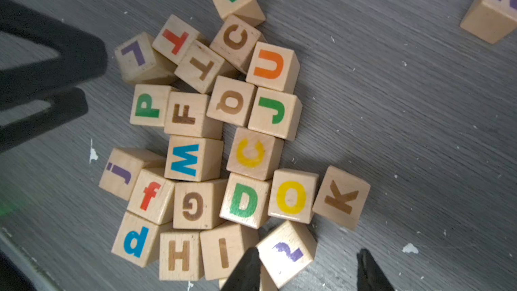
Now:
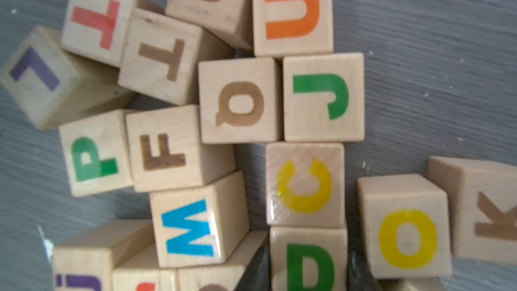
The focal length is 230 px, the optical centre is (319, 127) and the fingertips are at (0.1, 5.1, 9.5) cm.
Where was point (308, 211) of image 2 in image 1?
[248, 167]
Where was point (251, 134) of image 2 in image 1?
[231, 118]
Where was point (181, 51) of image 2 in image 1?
[211, 67]
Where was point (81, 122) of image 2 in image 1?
[148, 86]
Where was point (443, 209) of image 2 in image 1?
[312, 185]
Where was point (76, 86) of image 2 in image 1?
[152, 67]
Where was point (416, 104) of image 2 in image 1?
[331, 134]
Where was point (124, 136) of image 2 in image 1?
[167, 100]
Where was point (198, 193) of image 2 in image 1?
[196, 140]
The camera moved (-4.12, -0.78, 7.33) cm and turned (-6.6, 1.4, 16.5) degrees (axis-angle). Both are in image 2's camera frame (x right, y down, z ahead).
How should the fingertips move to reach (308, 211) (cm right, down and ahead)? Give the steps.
Match in image 1: (248, 167)
Lens distortion: small
With the camera's turn undone = (248, 167) rotated by (6.6, -1.4, -16.5) degrees = (254, 160)
Shift in x = 254 - 308 = -54 px
Pixels from centre = 254 - 319 = -65 px
Depth = (focal length · move right - pixels from centre · move ahead) / shift = (230 · (-4.12) - (-65) · 7.33) / (-54) = (-947.6 - (-476.45)) / (-54) = -471.15 / (-54) = 8.7 cm
Right of the camera ≈ -0.4 cm
Down from the camera ≈ 3.0 cm
From the fingertips = (right, down, depth) - fingertips = (-0.4, 3.0, 8.7) - (0.1, 5.1, 9.5) = (-0.5, -2.1, -0.8) cm
Would closing now pinch that exact spot? no
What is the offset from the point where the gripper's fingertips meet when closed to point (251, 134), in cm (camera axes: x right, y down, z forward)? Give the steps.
Match in image 1: (231, 118)
Lens distortion: small
With the camera's turn undone = (231, 118) rotated by (6.6, -1.4, -16.5) degrees = (221, 118)
Shift in x = 221 - 251 = -30 px
Pixels from centre = 221 - 319 = -98 px
Depth = (focal length · move right - pixels from centre · move ahead) / shift = (230 · (-4.12) - (-98) · 7.33) / (-30) = (-947.6 - (-718.34)) / (-30) = -229.26 / (-30) = 7.6 cm
Right of the camera = (x - centre x) · depth / focal length = (251 - 319) · 7.6 / 230 = -2.2 cm
Down from the camera = (y - centre y) · depth / focal length = (134 - 127) · 7.6 / 230 = 0.2 cm
From the fingertips = (right, down, depth) - fingertips = (-2.2, 0.2, 7.6) - (0.1, 5.1, 9.5) = (-2.3, -4.9, -1.9) cm
Would closing now pinch that exact spot? no
